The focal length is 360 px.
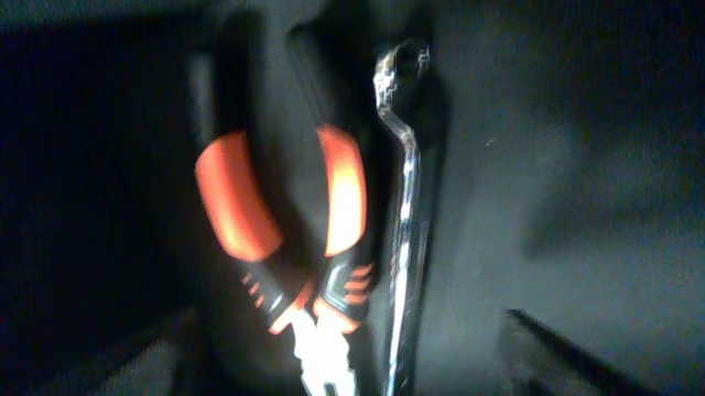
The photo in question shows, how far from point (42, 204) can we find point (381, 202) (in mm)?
99

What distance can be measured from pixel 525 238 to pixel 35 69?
6.03 inches

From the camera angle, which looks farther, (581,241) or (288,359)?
(288,359)

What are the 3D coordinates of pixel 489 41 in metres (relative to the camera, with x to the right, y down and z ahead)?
(0.037, -0.041, 0.094)

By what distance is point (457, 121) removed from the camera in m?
0.102

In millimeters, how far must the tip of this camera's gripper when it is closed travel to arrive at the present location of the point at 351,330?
24

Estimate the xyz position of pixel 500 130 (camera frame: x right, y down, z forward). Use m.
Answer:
(0.043, -0.019, 0.100)

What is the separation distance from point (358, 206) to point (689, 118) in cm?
8.7

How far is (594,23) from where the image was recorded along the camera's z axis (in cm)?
8.8

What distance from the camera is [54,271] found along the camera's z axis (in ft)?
0.331

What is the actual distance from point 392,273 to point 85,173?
0.346 ft

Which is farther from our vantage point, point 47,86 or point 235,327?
point 235,327

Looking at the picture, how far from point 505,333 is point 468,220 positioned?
0.117 ft

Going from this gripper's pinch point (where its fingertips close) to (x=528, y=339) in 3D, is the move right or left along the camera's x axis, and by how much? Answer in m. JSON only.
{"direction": "right", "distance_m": 0.038}

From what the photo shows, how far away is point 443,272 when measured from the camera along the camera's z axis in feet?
0.384

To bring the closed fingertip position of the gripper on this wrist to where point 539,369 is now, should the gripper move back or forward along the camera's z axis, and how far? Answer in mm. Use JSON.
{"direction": "back", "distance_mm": 25}

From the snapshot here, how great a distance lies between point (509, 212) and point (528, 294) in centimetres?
2.9

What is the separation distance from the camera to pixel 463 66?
97 mm

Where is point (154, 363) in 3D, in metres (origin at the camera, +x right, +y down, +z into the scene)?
(-0.037, 0.032, 0.068)

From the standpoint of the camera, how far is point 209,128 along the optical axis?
0.349 feet

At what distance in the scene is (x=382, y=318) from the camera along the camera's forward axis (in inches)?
4.81

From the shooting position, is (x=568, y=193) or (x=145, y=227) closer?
(x=568, y=193)

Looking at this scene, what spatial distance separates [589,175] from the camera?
0.099 m

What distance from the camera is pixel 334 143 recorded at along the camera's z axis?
9.8 centimetres

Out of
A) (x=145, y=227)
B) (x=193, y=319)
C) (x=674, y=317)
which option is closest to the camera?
(x=193, y=319)

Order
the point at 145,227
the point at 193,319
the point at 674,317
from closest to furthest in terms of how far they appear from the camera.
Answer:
the point at 193,319 < the point at 674,317 < the point at 145,227

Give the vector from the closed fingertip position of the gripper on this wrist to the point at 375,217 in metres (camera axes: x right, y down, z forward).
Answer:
(0.008, -0.029, 0.012)
